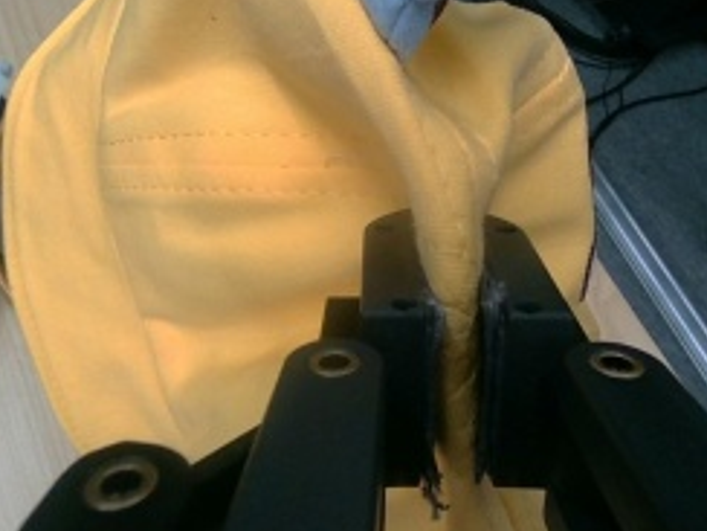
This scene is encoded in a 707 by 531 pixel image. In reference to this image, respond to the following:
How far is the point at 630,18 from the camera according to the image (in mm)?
1435

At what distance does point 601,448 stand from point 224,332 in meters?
0.11

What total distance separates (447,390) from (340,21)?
0.179ft

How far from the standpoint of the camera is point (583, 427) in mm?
67

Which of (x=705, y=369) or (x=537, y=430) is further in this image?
(x=705, y=369)

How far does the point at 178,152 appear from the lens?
14.4cm

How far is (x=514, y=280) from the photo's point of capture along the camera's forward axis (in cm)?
8.5

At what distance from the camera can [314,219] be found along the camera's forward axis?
0.13m

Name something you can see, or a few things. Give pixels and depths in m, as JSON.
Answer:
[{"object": "hat", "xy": [299, 163], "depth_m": 0.131}]

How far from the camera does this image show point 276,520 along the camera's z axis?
52 mm

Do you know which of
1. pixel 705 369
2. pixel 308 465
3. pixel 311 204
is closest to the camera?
pixel 308 465

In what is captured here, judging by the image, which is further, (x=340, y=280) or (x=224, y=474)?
(x=340, y=280)

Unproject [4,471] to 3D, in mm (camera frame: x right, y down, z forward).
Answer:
(-194, 114, 361)

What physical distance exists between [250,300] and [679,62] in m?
1.84

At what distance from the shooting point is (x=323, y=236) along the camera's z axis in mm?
133

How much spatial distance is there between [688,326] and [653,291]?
0.10 metres

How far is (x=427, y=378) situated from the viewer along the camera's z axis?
80 millimetres

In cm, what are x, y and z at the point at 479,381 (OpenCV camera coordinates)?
(1.7, 1.6, 8.7)
